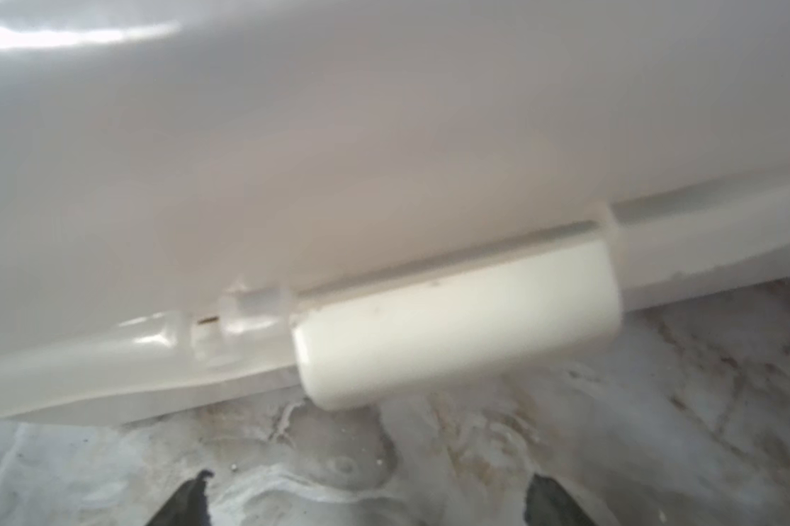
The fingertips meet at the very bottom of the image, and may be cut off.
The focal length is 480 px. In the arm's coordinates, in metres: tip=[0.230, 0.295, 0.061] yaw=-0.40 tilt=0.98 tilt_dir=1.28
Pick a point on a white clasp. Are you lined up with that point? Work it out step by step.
White clasp: at (459, 327)
Spot straight below the gripper: (396, 510)
Gap right in the image ≈ 0.019 m
Gap up in the image ≈ 0.020 m
Image right, in the arm's axes = (cos(yaw), sin(yaw)) = (cos(-0.40), sin(-0.40)) = (0.921, -0.389)
Image up, in the arm's axes = (-sin(yaw), cos(yaw)) = (0.389, 0.921)
Move = gap right · image right + gap up · image up = 0.019 · (0.921, -0.389) + 0.020 · (0.389, 0.921) = (0.025, 0.011) m
Target = tip + move = (0.230, 0.295) + (0.025, 0.011) = (0.255, 0.306) m
Distance to move = √(0.025² + 0.011²) = 0.027 m
Lined up (within 0.02 m)? 0.027 ≥ 0.02, so no
